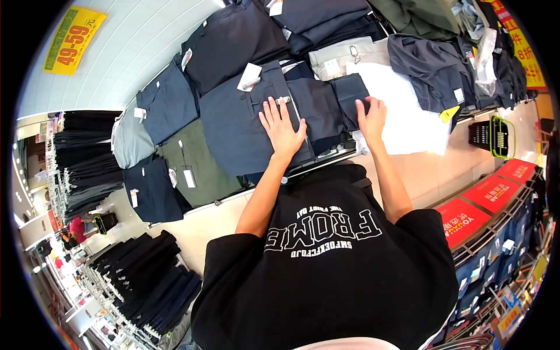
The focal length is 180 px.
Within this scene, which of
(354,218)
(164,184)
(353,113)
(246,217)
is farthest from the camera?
(164,184)

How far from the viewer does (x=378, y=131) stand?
429mm

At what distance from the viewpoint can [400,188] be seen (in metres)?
0.382

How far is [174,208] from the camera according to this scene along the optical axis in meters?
0.692

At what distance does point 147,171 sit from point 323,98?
31.58 inches

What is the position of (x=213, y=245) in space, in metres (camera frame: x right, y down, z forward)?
(-0.155, 0.147, 0.338)

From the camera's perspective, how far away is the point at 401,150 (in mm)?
530

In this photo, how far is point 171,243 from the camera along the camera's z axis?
163.6 cm

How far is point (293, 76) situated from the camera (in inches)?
18.39

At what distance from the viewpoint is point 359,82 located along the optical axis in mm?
473

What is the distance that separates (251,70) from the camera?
1.502 feet

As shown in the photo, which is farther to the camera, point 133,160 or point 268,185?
point 133,160

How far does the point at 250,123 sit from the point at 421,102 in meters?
0.573

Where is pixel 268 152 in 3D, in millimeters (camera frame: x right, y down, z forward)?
(-53, -68, 505)

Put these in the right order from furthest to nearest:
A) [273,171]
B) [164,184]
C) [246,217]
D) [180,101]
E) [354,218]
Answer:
1. [164,184]
2. [180,101]
3. [273,171]
4. [246,217]
5. [354,218]

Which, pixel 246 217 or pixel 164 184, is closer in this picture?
pixel 246 217

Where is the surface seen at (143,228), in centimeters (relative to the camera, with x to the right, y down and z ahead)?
(-203.2, 73.9, 186.4)

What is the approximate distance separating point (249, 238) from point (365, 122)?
40.3cm

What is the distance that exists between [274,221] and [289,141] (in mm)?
207

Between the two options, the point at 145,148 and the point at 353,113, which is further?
the point at 145,148

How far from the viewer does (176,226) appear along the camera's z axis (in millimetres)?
1705

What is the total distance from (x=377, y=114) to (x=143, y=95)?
3.086 feet

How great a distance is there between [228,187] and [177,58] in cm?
57.8
